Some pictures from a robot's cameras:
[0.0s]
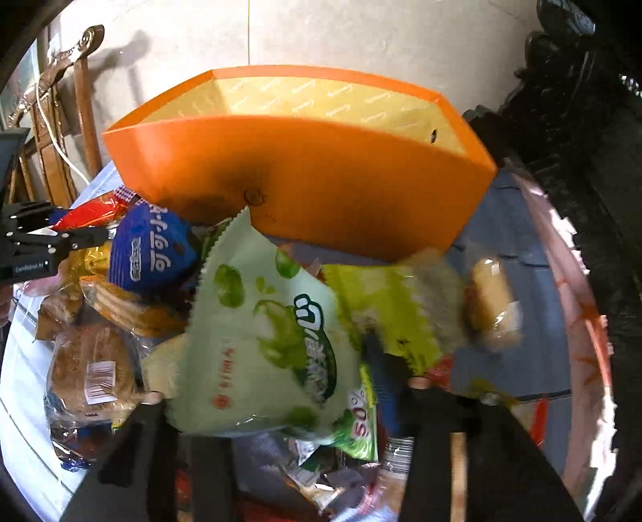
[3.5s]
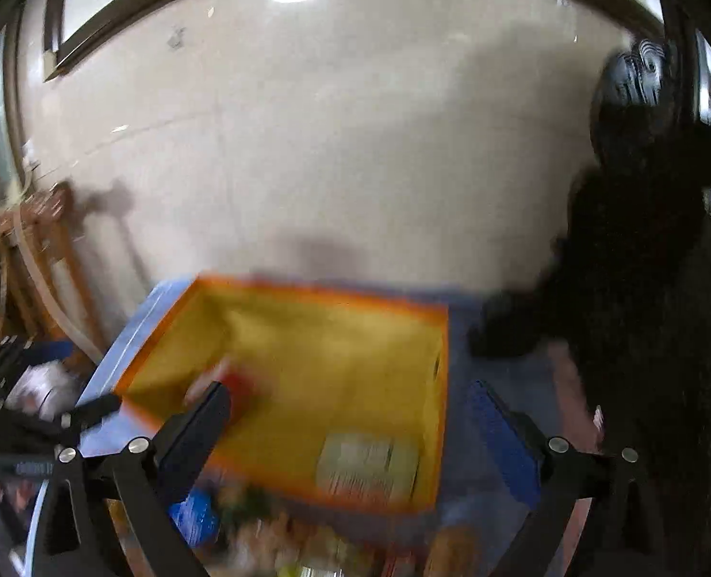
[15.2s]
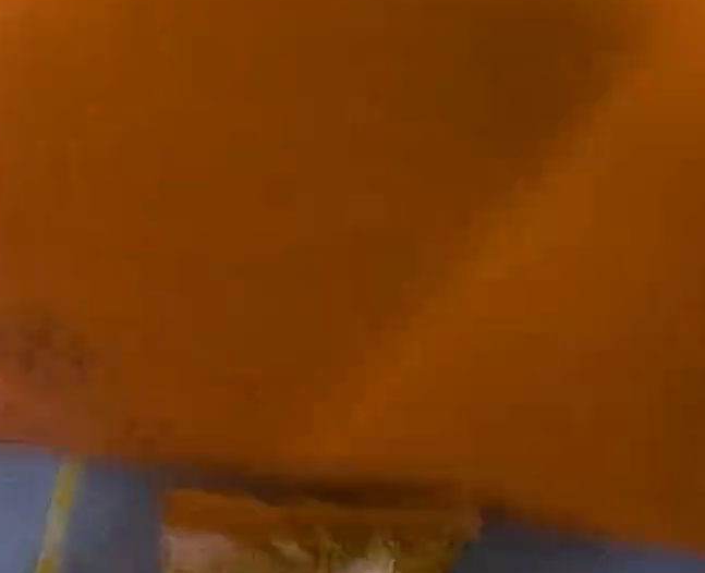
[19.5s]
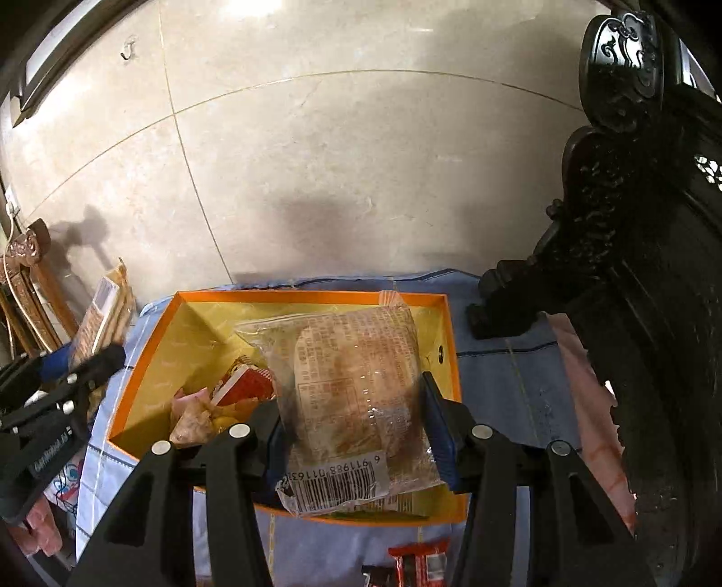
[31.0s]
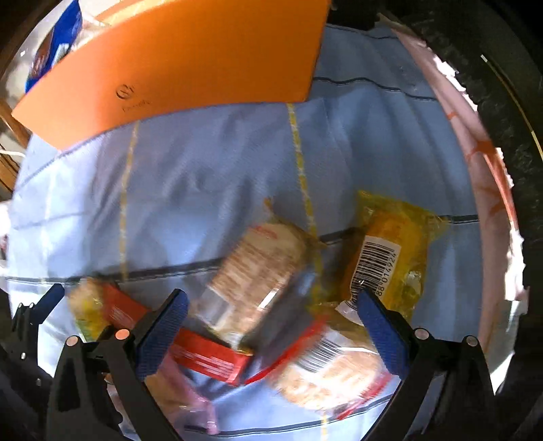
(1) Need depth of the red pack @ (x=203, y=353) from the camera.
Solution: 13 centimetres.
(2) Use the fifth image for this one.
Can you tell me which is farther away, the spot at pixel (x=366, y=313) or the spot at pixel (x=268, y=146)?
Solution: The spot at pixel (x=268, y=146).
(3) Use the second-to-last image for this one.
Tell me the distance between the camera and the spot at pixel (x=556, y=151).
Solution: 25 centimetres.
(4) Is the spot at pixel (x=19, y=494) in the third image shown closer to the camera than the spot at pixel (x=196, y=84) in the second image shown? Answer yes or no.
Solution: Yes.
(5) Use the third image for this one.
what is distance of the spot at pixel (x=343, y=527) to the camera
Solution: 11 centimetres.
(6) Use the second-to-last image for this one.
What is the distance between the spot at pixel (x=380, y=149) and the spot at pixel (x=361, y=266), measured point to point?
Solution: 17 centimetres.
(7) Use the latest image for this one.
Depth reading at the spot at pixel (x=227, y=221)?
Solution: 15 centimetres.
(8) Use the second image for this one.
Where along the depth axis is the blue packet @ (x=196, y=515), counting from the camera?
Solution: 19 centimetres.
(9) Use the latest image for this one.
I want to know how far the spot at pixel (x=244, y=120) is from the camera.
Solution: 15 centimetres.
